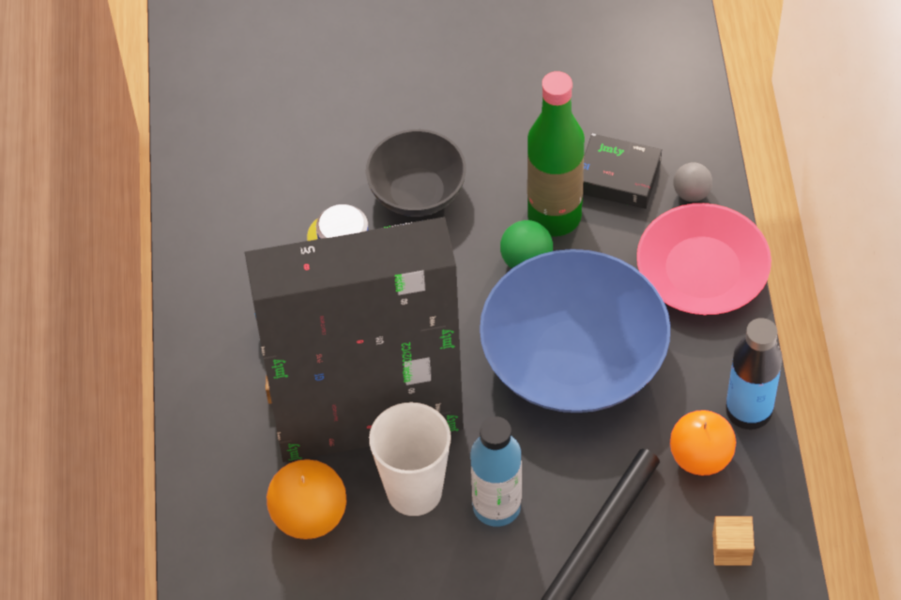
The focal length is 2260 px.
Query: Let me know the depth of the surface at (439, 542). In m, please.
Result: 2.27 m
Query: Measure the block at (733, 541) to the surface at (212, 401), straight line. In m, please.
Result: 0.56 m
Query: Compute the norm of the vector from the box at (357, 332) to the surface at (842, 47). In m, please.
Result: 1.17 m
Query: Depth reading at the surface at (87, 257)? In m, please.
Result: 2.88 m
